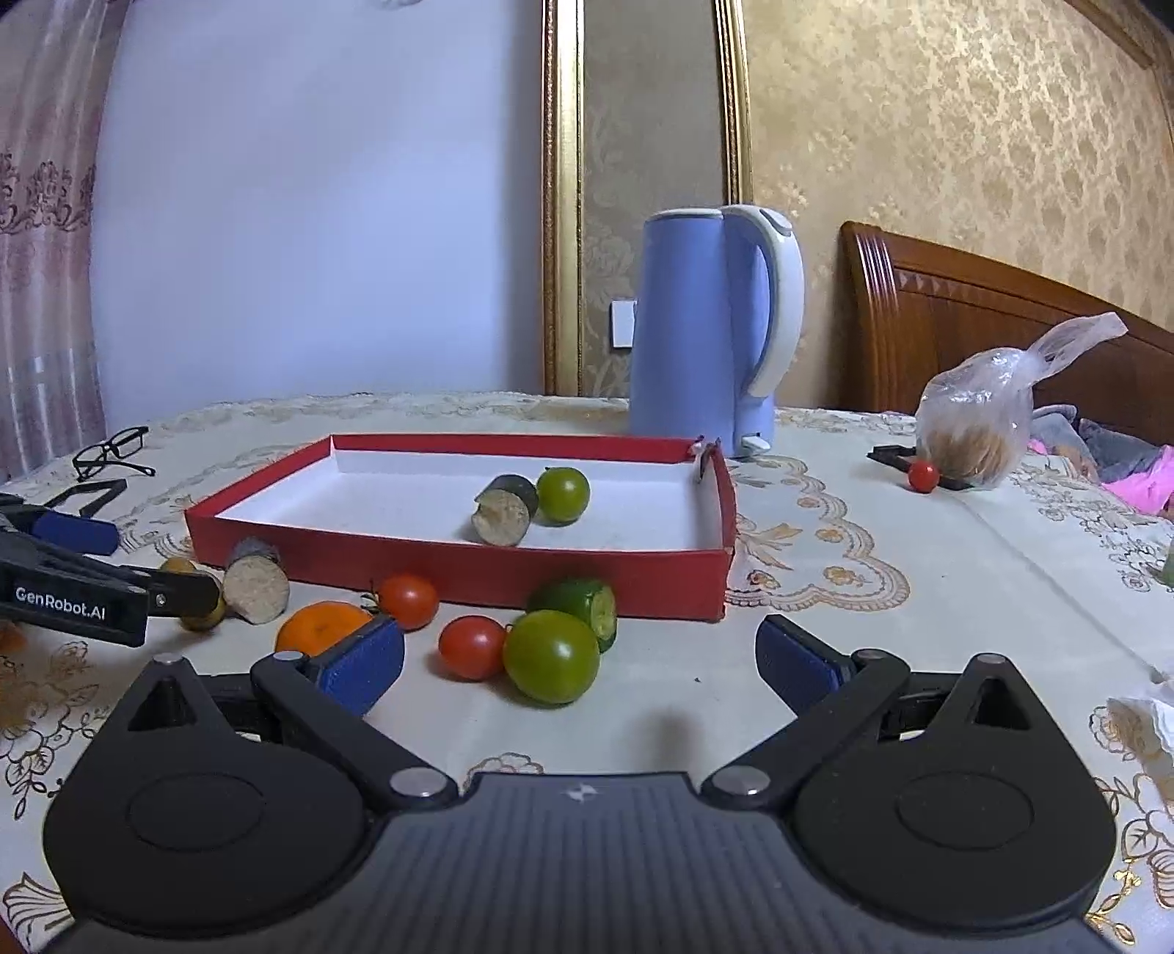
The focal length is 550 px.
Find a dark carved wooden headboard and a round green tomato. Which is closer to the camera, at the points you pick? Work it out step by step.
Dark carved wooden headboard: pixel (931, 306), depth ≈ 97.1 cm
Round green tomato: pixel (552, 650), depth ≈ 18.2 cm
Compare the depths: 18.2 < 97.1
Answer: round green tomato
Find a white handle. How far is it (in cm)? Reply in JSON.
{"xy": [780, 249], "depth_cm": 39.1}
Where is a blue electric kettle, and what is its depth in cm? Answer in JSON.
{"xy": [719, 303], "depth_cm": 45.5}
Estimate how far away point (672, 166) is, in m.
0.923
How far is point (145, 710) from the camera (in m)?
0.062
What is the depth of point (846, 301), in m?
1.052
